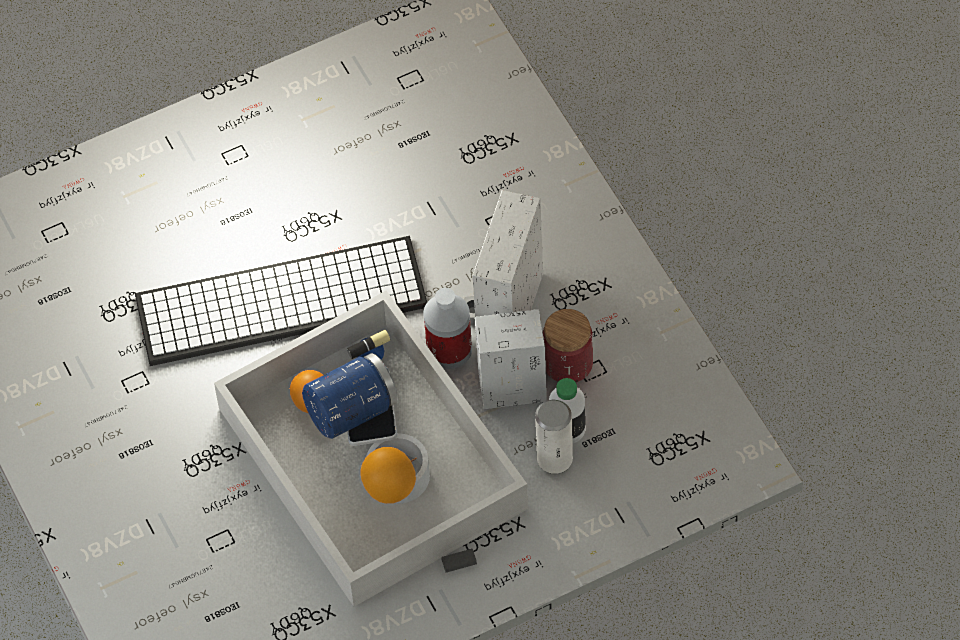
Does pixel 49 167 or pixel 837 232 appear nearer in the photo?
pixel 49 167

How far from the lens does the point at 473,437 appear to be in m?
5.079

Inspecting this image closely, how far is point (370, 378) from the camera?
197.66 inches

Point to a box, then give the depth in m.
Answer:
(510, 257), 5.034 m

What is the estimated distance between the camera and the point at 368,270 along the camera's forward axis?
5259 mm

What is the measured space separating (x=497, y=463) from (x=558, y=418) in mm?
125

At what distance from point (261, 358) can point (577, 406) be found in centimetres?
48.3

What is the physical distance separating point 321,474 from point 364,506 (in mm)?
86

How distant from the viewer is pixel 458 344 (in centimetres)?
512.7

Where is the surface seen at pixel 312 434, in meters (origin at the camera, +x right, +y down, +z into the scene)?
(-0.251, 0.172, 5.122)

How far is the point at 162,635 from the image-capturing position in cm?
495.4

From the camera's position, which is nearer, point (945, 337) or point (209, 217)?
point (209, 217)

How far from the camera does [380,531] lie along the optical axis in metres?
5.030

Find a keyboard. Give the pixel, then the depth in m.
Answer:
[275,300], 5.236 m

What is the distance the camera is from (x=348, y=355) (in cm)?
519.5

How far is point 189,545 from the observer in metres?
5.032

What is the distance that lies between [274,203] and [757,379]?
1.025m

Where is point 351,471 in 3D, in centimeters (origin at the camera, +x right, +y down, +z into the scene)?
(-19.1, 22.5, 508.6)

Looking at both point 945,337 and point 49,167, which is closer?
point 49,167
